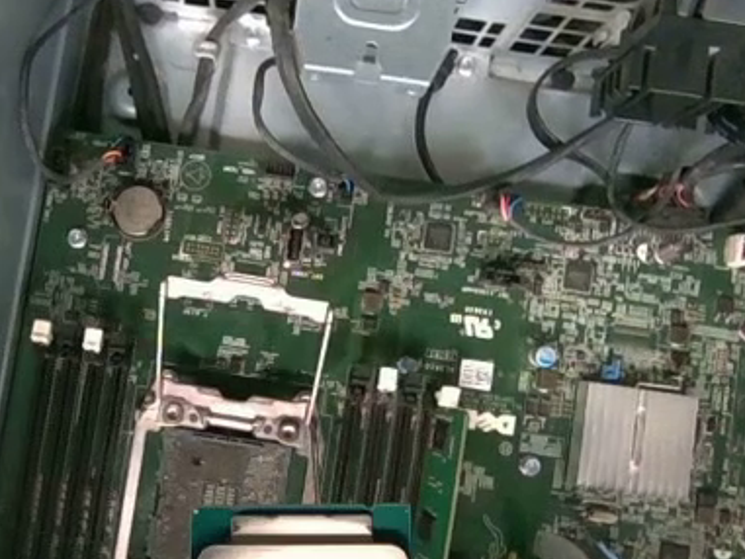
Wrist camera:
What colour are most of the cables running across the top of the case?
Black or dark grey

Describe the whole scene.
The photo looks down into an open computer case with a large circuit board inside. A processor socket with its metal frame raised sits between banks of memory slots, and a chip-like part is held over the socket at the bottom edge. Dark cables run across the top, near the metal wall of the case.

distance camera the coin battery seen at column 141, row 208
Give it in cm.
31.4 centimetres.

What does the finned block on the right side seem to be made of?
Silvery metal, probably aluminium

